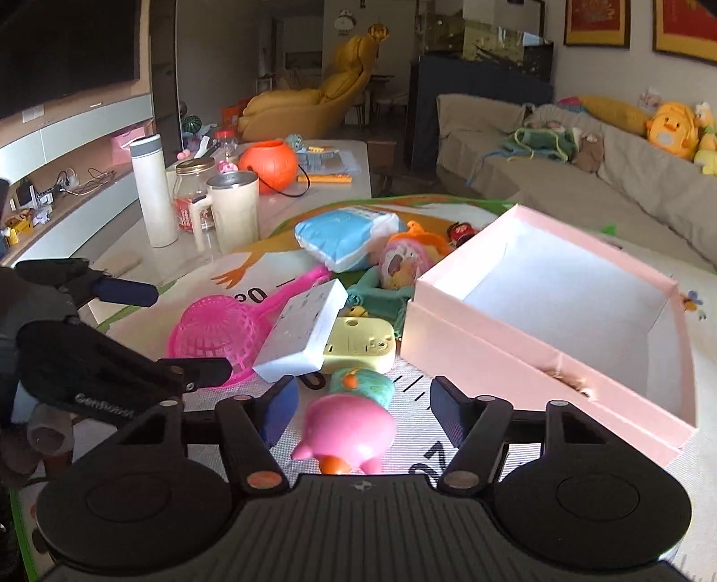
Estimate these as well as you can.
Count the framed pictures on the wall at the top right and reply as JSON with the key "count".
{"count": 2}
farther from camera: point x=428, y=374 than the pink toy at x=347, y=425? Write 1 for yes and 0 for no.
1
What is the distance between the camera and the empty pink box at x=537, y=354?
Approx. 16 cm.
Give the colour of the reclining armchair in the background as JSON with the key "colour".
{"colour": "yellow"}
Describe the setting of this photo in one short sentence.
This is a home living room with a sofa, an armchair and toys.
How far does the camera sit from point x=620, y=280?
Approx. 26 cm.
